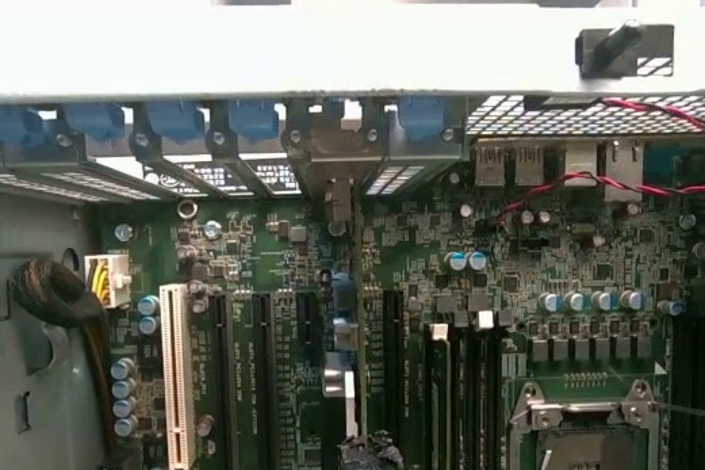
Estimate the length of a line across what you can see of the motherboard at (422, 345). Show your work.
Physical size ≈ 27.4 cm
Opposite edges: (111, 339), (671, 351)
Size in pixels = √((671 − 111)² + (351 − 339)²) = 560 px
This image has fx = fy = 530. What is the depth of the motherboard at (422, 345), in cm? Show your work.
Distance from the camera = focal length × physical size / size in pixels = 530 × 27.4 / 560 = 25.9 cm
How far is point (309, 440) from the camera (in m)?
0.26
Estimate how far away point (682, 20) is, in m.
0.10
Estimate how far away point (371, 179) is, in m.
0.19
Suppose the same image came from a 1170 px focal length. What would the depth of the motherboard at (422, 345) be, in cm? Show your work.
Distance from the camera = focal length × physical size / size in pixels = 1170 × 27.4 / 560 = 57.2 cm
